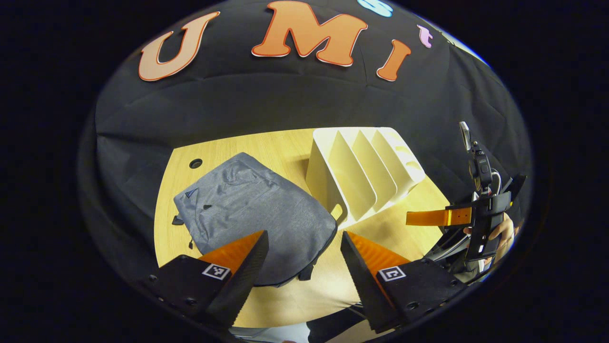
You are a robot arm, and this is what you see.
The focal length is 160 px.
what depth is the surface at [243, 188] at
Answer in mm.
392 mm.
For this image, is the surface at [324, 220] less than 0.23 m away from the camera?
Nope.
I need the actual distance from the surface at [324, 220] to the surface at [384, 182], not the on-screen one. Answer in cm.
22.9 cm.
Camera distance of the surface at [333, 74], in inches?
18.6 in.
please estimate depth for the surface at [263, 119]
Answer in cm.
58.3 cm.
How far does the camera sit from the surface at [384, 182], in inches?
16.2 in.
